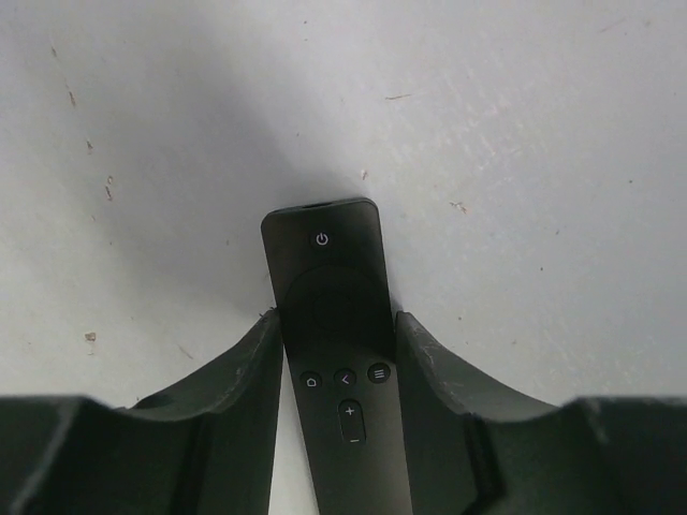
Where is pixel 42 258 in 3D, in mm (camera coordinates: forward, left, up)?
(149, 109, 1)

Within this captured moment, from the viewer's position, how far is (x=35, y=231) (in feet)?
0.480

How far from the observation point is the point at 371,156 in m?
0.139

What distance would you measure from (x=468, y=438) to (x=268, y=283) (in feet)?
0.339

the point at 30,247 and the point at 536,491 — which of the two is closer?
the point at 536,491

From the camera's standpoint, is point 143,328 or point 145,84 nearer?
point 145,84

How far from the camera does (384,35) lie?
0.129 metres

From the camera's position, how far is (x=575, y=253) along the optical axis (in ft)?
0.481

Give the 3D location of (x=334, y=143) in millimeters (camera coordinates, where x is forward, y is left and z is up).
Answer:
(138, 4, 39)

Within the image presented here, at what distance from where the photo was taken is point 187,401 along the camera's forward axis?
0.078 meters

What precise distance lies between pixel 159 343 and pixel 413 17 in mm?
143

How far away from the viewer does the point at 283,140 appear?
138mm

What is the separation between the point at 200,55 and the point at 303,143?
4.2 cm

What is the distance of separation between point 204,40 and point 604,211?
143mm

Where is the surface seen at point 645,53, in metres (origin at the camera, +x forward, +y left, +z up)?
(0.129, -0.093, 0.065)

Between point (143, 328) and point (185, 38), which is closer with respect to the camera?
point (185, 38)

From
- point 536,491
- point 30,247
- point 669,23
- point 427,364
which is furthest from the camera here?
point 30,247

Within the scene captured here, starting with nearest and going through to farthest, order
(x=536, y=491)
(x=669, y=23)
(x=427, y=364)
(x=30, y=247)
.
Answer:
(x=536, y=491)
(x=427, y=364)
(x=669, y=23)
(x=30, y=247)

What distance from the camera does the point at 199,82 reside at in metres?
0.133

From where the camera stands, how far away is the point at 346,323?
144 mm

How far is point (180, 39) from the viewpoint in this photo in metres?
0.130

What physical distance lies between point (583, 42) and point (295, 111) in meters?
0.092
